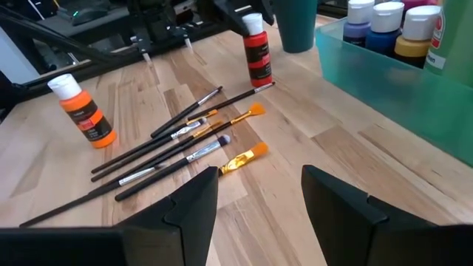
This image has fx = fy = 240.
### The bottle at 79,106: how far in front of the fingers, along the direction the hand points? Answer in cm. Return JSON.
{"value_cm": 18.8}

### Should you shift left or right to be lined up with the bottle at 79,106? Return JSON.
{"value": "left"}

